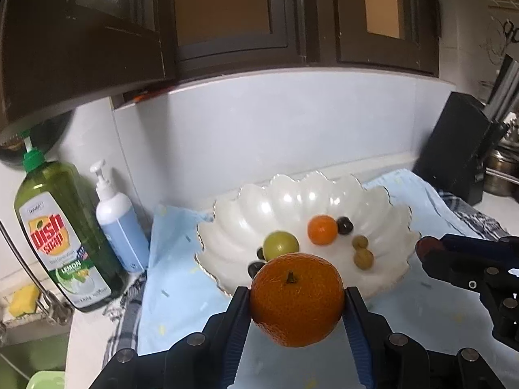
> Listing the black knife block at pixel x=451, y=159 and the yellow-green fruit at pixel x=280, y=243 by position from left to right, someone accidentally reversed the order. Which ended up last, the yellow-green fruit at pixel x=280, y=243 or the black knife block at pixel x=451, y=159?
The yellow-green fruit.
> If a scanner read the photo column by column starting from the right, which would it reach first: the black knife block at pixel x=451, y=159 or the orange at pixel x=295, y=292?
The black knife block.
> Scrolling through this picture from its upper end, which of the black knife block at pixel x=451, y=159 or the yellow-green fruit at pixel x=280, y=243 do you come across first?
The black knife block.
